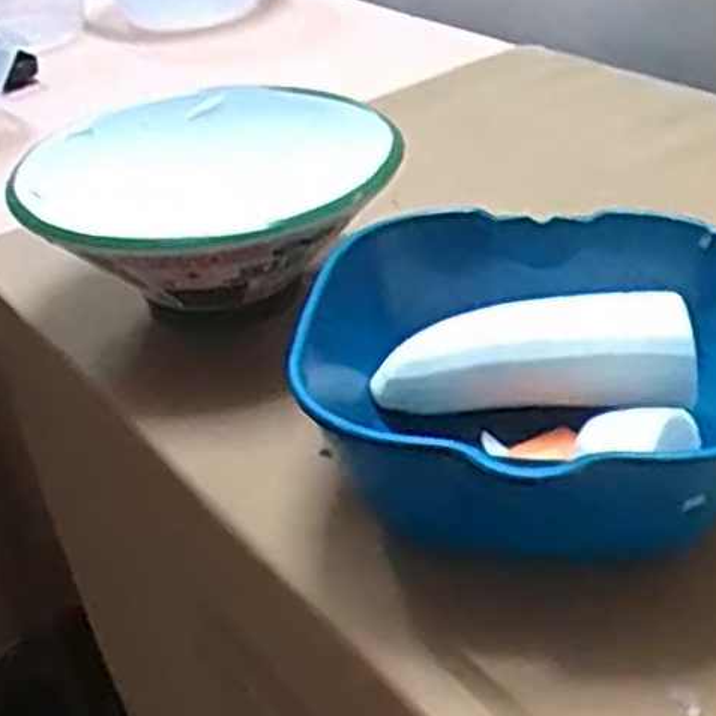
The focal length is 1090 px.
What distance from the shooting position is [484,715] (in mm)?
428

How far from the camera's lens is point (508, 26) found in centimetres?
135.6

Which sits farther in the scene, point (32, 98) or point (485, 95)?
point (32, 98)

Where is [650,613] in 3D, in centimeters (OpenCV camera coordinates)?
(12.0, 10.5, 46.5)

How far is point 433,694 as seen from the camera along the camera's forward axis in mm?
432

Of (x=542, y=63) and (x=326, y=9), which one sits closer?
(x=542, y=63)

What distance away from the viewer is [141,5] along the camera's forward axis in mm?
1310

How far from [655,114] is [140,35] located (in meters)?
0.664

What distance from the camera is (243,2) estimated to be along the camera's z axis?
129.8 centimetres

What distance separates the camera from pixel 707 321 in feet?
1.755

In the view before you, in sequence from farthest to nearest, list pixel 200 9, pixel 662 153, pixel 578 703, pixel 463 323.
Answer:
1. pixel 200 9
2. pixel 662 153
3. pixel 463 323
4. pixel 578 703

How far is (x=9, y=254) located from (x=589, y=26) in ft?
2.651

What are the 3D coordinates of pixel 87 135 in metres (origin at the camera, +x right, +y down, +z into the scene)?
(-0.178, -0.146, 0.703)

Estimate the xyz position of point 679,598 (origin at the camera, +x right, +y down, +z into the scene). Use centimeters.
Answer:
(13.3, 9.9, 46.8)

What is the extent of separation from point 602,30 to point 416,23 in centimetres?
22.3

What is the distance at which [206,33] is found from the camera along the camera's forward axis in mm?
1293

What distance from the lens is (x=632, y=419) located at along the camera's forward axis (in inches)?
19.10

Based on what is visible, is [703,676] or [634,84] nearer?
[703,676]

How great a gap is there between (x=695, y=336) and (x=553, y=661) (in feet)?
0.572

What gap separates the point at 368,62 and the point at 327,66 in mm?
51

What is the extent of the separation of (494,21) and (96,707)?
3.090ft

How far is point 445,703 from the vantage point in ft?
1.402

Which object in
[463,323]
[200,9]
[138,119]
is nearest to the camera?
[463,323]
